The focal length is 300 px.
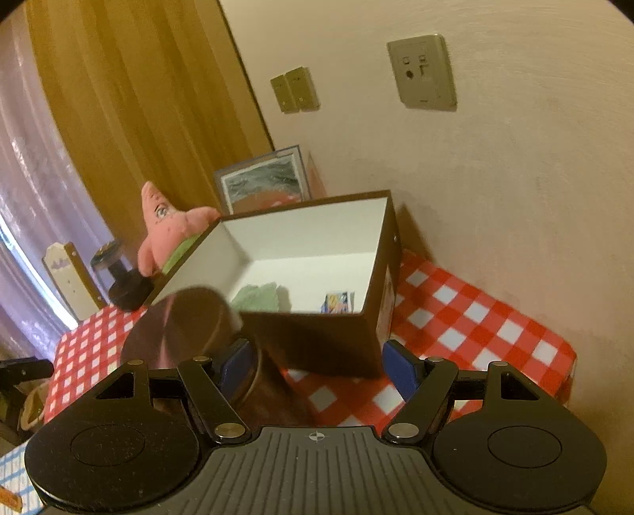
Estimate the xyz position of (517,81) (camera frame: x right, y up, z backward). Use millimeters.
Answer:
(187, 179, -185)

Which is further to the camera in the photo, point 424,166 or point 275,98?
point 275,98

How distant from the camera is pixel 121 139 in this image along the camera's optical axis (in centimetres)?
55.5

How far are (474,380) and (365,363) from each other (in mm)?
221

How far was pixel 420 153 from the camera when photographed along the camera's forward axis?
14.10 inches

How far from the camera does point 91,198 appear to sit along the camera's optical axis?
0.570 meters

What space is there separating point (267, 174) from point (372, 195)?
0.967 ft

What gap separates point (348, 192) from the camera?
0.578m

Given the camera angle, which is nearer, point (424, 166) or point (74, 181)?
point (424, 166)

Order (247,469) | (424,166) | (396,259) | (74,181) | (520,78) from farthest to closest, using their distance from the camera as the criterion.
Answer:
(74,181)
(396,259)
(424,166)
(520,78)
(247,469)

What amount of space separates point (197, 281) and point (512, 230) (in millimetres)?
489

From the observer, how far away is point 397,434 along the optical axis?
6.0 cm

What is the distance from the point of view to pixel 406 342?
0.348 m

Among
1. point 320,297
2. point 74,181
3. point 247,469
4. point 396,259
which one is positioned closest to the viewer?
point 247,469

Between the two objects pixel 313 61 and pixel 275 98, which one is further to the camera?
pixel 275 98

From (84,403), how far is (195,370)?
0.042 meters

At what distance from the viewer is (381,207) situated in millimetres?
441

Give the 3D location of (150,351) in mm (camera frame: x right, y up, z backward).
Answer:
(-114, -54, -178)

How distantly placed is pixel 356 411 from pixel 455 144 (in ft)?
1.069

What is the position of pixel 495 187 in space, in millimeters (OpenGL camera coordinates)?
(203, 98, -284)

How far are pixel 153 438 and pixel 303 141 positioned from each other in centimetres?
65.7

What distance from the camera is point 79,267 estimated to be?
878 mm

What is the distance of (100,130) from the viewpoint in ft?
1.688
